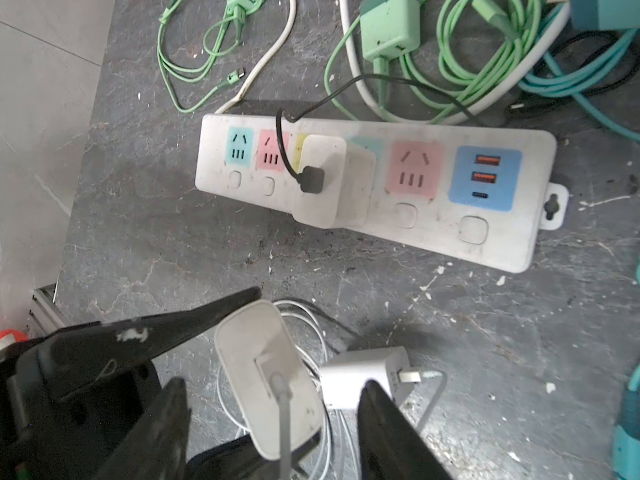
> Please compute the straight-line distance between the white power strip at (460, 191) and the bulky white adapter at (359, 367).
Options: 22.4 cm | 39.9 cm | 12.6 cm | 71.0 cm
12.6 cm
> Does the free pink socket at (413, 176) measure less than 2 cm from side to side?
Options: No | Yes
No
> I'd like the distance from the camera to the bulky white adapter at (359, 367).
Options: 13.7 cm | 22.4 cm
22.4 cm
